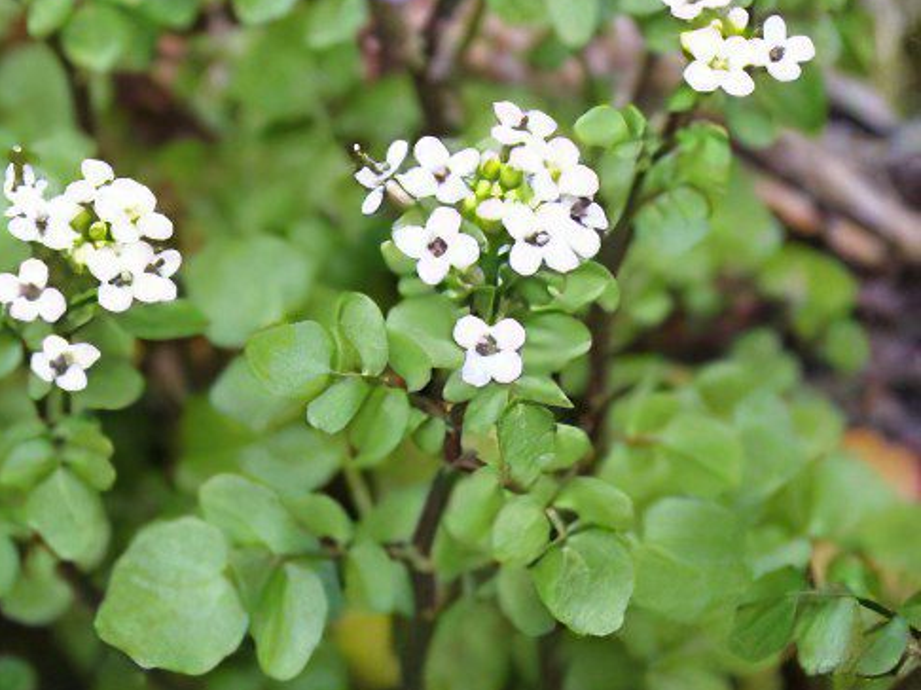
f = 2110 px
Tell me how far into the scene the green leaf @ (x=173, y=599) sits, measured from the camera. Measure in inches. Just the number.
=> 8.5
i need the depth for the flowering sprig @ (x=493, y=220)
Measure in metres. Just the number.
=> 0.193
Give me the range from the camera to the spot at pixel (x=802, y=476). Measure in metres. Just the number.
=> 0.253
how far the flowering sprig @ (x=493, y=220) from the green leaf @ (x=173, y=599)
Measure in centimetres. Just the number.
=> 5.5
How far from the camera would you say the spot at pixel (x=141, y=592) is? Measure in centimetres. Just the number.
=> 21.7
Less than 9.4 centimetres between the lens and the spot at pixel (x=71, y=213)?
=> no
